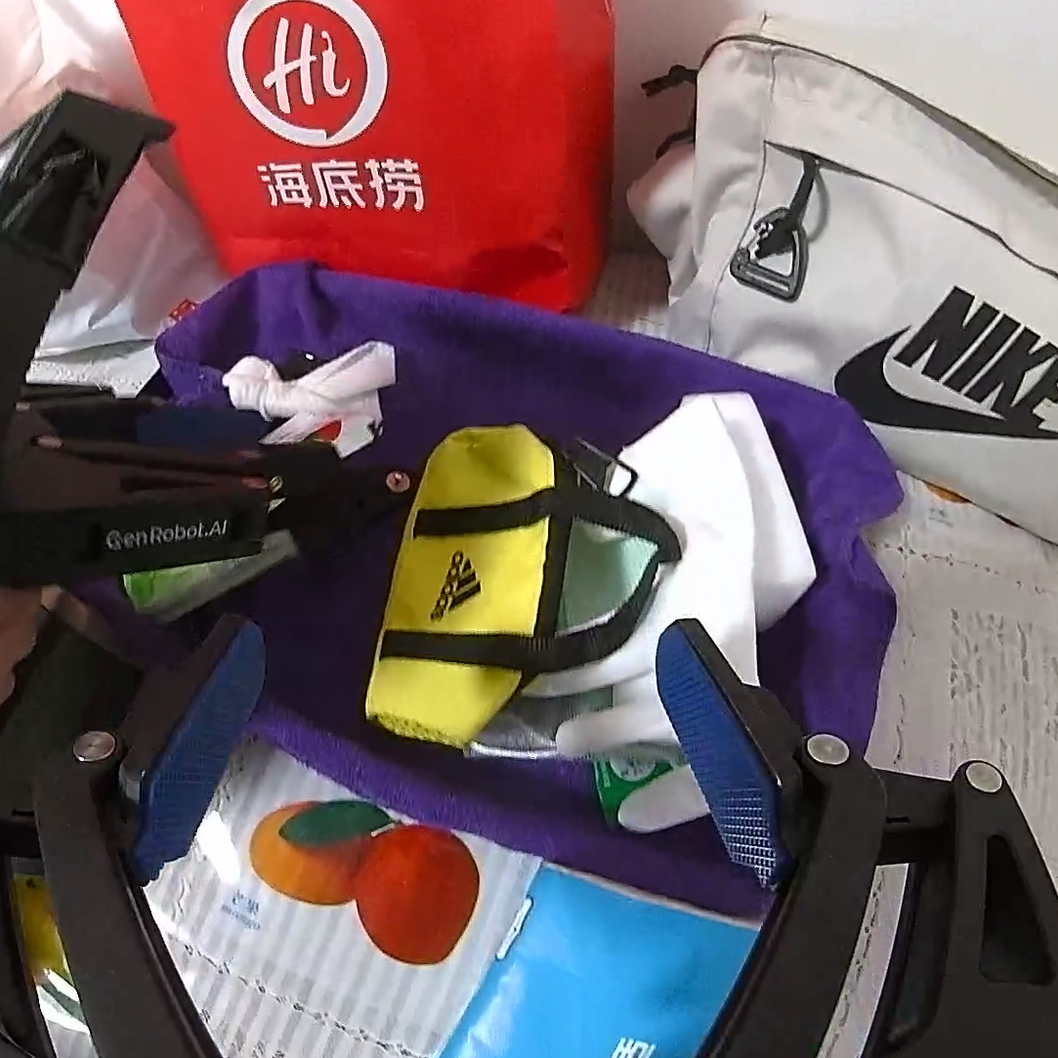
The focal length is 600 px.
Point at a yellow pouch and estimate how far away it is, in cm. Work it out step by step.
Position in the image: (473, 627)
Edges: (405, 736), (578, 471)
Size in the image = sqrt((578 - 405)^2 + (736 - 471)^2) = 316 px
Real size ≈ 10.1 cm
Depth = focal length * real size / size in the image = 600 * 10.1 / 316 = 19.2 cm
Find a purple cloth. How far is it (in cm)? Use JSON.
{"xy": [478, 362], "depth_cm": 29.8}
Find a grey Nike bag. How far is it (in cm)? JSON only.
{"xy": [874, 222], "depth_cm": 18.6}
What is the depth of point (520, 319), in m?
0.278
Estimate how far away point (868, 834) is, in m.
0.051
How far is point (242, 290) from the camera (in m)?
0.322
